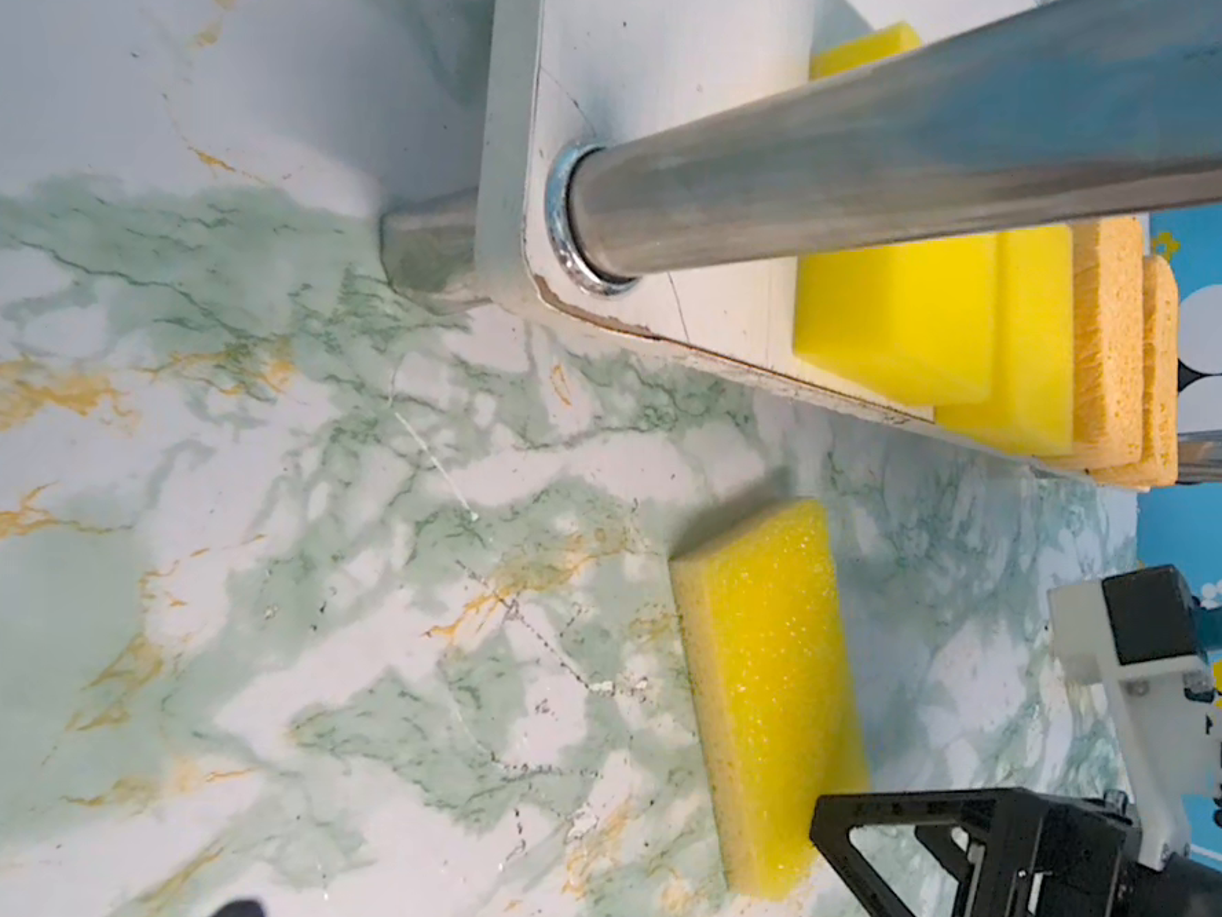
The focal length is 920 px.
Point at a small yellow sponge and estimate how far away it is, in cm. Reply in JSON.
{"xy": [750, 587], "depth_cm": 32.2}
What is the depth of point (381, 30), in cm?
22.9
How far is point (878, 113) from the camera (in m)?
0.146
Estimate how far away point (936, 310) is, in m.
0.257
